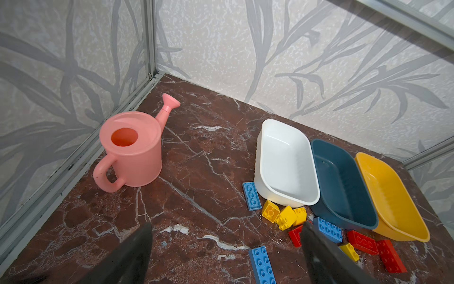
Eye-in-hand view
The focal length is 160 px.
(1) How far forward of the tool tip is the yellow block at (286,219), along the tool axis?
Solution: 18.7 cm
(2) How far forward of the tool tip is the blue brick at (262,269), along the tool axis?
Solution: 10.4 cm
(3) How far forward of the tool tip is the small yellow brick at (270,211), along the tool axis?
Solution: 20.5 cm
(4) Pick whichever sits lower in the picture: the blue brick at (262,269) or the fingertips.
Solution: The blue brick at (262,269)
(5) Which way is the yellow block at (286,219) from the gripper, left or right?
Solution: Right
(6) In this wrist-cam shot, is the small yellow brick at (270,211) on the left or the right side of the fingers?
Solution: Right
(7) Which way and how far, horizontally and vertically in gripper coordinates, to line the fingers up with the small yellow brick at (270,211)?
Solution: Right by 10.7 cm; down by 22.3 cm
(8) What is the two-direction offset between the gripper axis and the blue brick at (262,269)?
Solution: Right by 7.1 cm; down by 25.3 cm
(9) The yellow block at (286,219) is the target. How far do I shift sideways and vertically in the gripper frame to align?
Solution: Right by 13.9 cm; down by 22.6 cm
